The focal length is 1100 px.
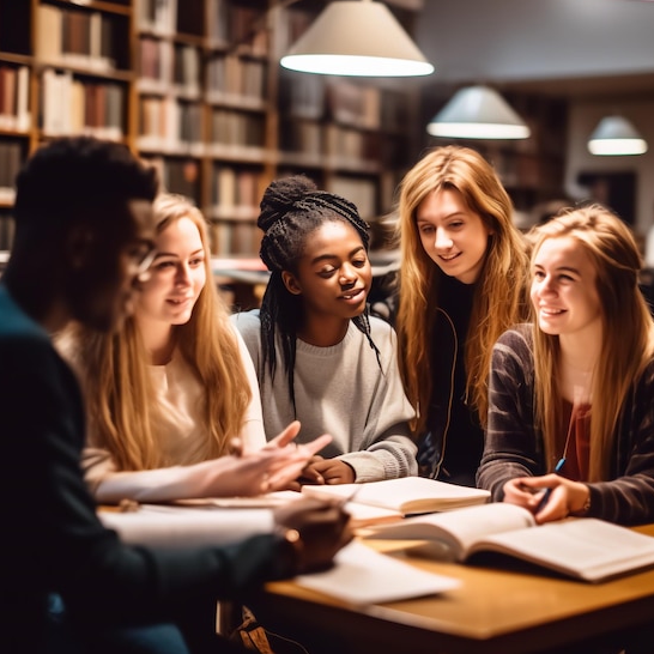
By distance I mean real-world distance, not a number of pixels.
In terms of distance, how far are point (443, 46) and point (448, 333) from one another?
6.41 meters

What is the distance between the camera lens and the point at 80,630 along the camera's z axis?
166 centimetres

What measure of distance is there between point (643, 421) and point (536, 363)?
248 mm

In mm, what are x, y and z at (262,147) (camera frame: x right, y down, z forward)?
(-421, -1176, 7199)

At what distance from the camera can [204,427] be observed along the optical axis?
213 cm

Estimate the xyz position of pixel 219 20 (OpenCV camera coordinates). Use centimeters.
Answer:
(-66, -189, 674)

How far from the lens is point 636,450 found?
199cm

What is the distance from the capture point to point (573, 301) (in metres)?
2.03

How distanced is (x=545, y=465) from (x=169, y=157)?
188 inches

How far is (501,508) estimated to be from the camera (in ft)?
5.78

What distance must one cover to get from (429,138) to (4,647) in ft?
25.2

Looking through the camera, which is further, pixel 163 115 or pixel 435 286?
pixel 163 115

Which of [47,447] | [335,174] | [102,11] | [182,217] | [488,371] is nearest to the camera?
[47,447]

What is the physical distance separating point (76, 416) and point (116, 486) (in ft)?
1.55

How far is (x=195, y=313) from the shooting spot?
2.17 metres

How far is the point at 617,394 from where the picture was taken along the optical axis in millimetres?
2001

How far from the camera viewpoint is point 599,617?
4.72 feet

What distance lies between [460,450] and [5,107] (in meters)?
3.54

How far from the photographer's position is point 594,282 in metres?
2.04

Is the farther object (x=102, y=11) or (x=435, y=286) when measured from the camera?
(x=102, y=11)

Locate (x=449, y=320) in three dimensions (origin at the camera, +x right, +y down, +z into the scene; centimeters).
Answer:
(30, -2, 271)

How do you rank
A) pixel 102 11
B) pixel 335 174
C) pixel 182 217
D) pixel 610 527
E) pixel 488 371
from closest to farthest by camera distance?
pixel 610 527, pixel 182 217, pixel 488 371, pixel 102 11, pixel 335 174

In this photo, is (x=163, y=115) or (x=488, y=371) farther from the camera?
(x=163, y=115)
